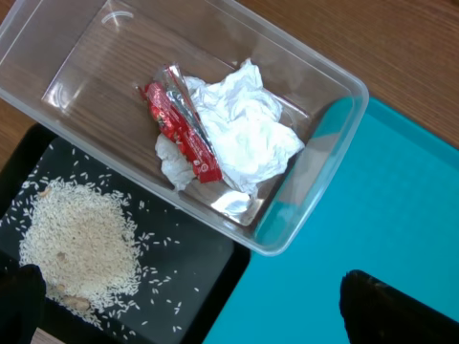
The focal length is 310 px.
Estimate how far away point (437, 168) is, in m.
0.39
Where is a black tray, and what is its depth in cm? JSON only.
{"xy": [208, 259], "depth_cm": 36.3}
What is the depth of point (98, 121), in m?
0.37
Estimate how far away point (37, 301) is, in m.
0.09
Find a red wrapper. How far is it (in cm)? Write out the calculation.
Location: (164, 92)
Edge pixels: (157, 73), (203, 182)
Apparent span = √((203 − 157)² + (182 − 73)²) = 118 px
Real span ≈ 12.5 cm
Depth = focal length × real span ÷ apparent span = 310 × 12.5 ÷ 118 = 32.8 cm
